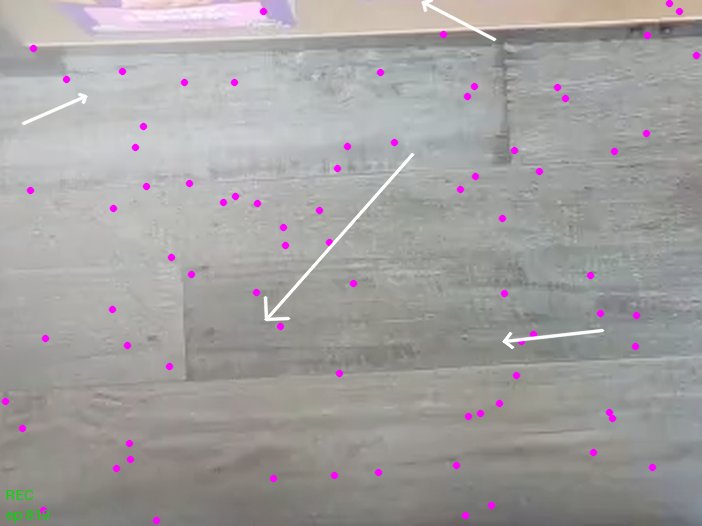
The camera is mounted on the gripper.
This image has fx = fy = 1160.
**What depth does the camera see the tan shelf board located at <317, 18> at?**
77.7 centimetres

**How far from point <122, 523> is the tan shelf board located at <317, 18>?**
37.8 centimetres

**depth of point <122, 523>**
82.9 centimetres

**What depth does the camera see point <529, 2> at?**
76.8 centimetres

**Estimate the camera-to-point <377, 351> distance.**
82.5 centimetres

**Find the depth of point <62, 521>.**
83.1 centimetres

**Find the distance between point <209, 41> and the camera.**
85.1 centimetres

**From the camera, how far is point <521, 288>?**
82.2 centimetres

